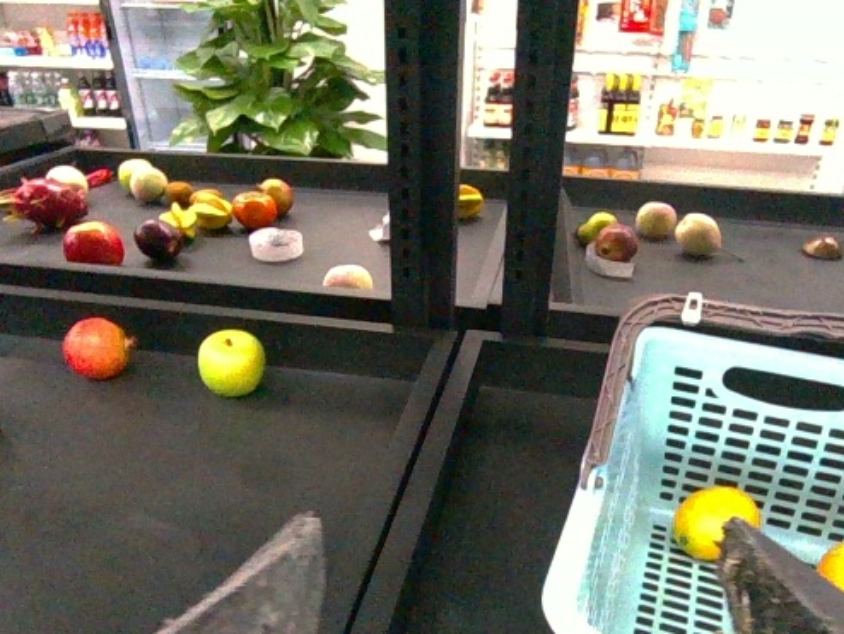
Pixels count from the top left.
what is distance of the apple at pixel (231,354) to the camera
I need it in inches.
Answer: I'd estimate 33.9 inches.
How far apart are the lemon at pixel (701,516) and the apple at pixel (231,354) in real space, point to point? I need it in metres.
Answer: Straight line: 0.583 metres.
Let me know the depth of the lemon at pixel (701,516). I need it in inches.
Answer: Depth: 24.5 inches.
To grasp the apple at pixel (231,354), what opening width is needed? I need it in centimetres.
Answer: Best guess: 8.2 centimetres.
